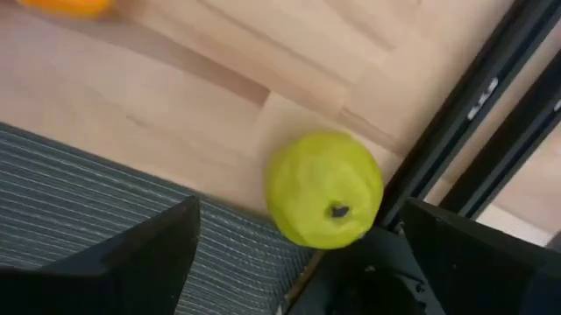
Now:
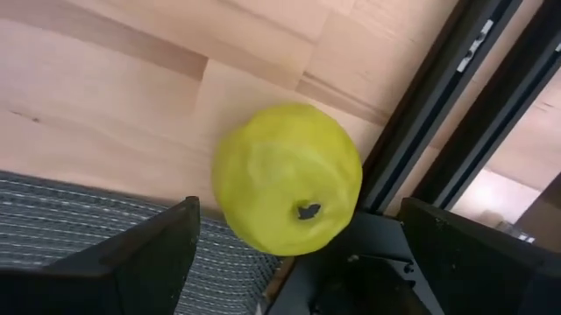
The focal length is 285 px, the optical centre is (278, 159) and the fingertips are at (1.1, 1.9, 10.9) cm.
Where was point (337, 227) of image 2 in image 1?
[360, 229]
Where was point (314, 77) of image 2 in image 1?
[350, 112]
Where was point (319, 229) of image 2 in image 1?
[347, 227]
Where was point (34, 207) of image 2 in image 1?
[123, 191]
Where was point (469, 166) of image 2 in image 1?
[478, 199]
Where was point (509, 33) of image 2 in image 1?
[513, 92]
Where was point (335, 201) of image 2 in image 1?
[361, 207]
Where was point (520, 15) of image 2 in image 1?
[522, 78]
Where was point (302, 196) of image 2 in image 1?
[336, 199]
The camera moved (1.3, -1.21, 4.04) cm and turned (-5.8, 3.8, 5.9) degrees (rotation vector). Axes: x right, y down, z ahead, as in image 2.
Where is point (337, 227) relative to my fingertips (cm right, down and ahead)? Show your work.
Match in image 1: (360, 229)
Lens distortion: small
Without the rotation = (360, 229) rotated by (5.8, -3.8, -5.9) degrees = (344, 191)
Shift in y = 191 - 227 = -36 px
Pixels from centre = 191 - 159 = 32 px
Depth = (focal length × move down - pixels from centre × move ahead) / shift = (285 × (-1.21) - 32 × 4.04) / (-36) = (-344.85 - 129.28) / (-36) = -474.13 / (-36) = 13.2 cm
Right of the camera = (x - centre x) × depth / focal length = (337 - 278) × 13.2 / 285 = 2.7 cm
Down from the camera = (y - centre y) × depth / focal length = (227 - 159) × 13.2 / 285 = 3.1 cm
Offset = (right, down, depth) - fingertips = (2.7, 3.1, 13.2) - (1.1, 1.9, 10.9) = (1.6, 1.2, 2.3) cm
If I closed now, would that point be between the fingertips? no
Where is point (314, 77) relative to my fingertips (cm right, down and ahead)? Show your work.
Match in image 1: (350, 112)
Lens distortion: small
Without the rotation = (350, 112) rotated by (5.8, -3.8, -5.9) degrees = (325, 76)
Shift in x = 325 - 314 = 11 px
Pixels from centre = 325 - 278 = 47 px
Depth = (focal length × move right - pixels from centre × move ahead) / shift = (285 × 1.3 - 47 × 4.04) / 11 = (370.5 - 189.88) / 11 = 180.62 / 11 = 16.4 cm
Right of the camera = (x - centre x) × depth / focal length = (314 - 278) × 16.4 / 285 = 2.1 cm
Down from the camera = (y - centre y) × depth / focal length = (77 - 159) × 16.4 / 285 = -4.7 cm
Offset = (right, down, depth) - fingertips = (2.1, -4.7, 16.4) - (1.1, 1.9, 10.9) = (1.0, -6.6, 5.5) cm
If I closed now, would that point be between the fingertips? no
